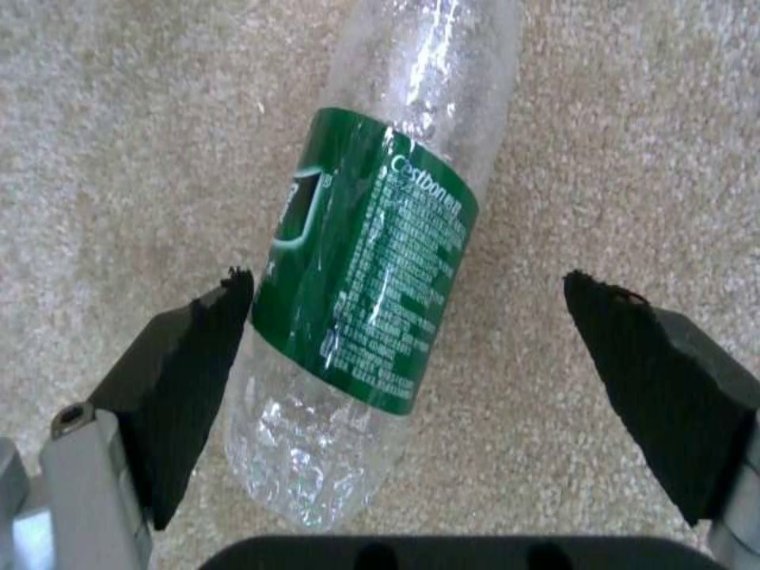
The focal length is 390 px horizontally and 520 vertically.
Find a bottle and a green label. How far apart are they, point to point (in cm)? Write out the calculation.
Bottle: at (389, 184), depth: about 10.5 cm
Green label: at (378, 220), depth: about 10.5 cm
Gap across the image: about 0.8 cm
Depth gap = 10.5 - 10.5 = 0.0 cm
Distance = sqrt(gap across the image^2 + depth gap^2) = sqrt(0.8^2 + 0.0^2) = 0.8 cm
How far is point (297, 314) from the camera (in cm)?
10.7
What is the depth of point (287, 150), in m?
0.166
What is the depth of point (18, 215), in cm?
17.5
